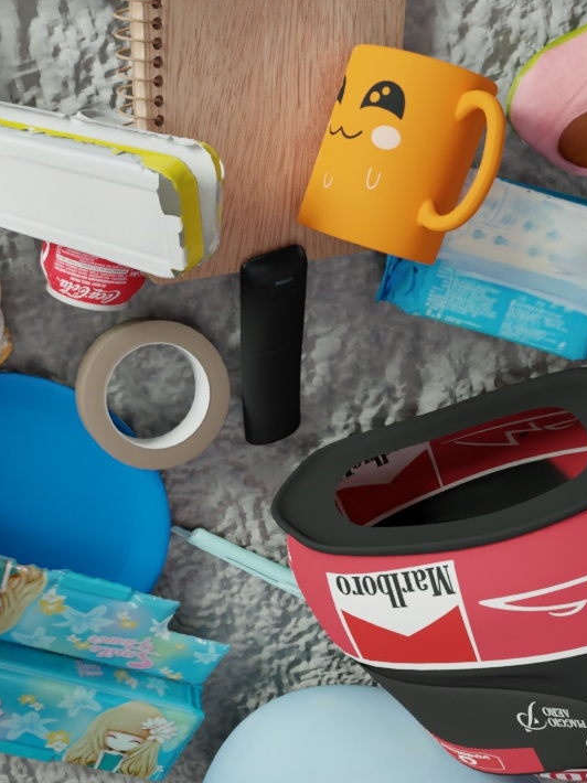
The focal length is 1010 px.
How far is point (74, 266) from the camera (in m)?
0.557
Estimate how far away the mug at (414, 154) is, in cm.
52.5
